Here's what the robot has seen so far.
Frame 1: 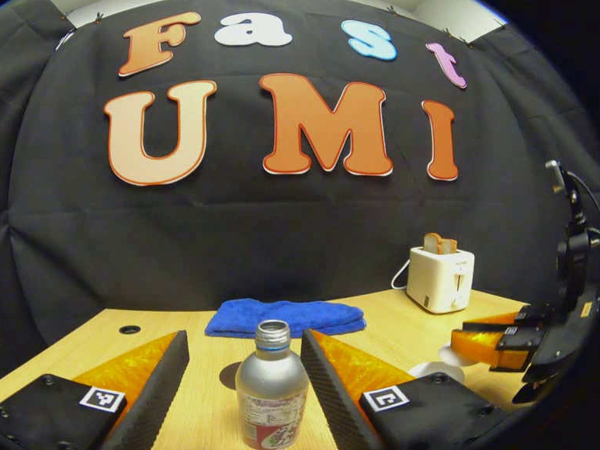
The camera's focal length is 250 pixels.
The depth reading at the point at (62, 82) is 0.36m.
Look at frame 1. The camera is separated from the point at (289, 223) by 0.60m.
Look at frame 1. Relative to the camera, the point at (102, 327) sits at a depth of 0.39m.
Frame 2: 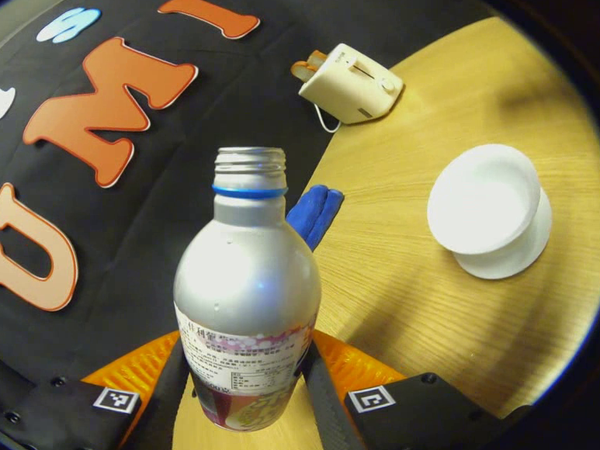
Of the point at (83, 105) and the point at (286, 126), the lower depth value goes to the point at (83, 105).
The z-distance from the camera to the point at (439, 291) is 0.17m.
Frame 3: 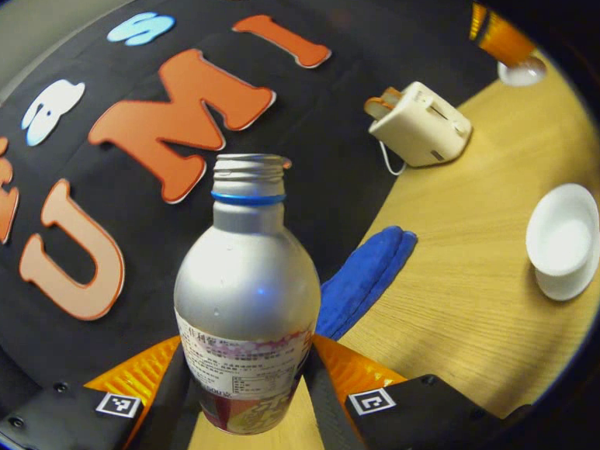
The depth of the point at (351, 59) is 0.53m.
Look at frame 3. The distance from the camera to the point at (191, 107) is 0.45m.
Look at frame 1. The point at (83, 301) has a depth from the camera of 0.45m.
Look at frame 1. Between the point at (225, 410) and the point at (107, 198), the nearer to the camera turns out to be the point at (225, 410).
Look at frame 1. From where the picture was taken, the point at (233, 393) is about 0.27m away.
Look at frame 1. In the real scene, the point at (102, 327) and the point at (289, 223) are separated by 0.54m, point to point.
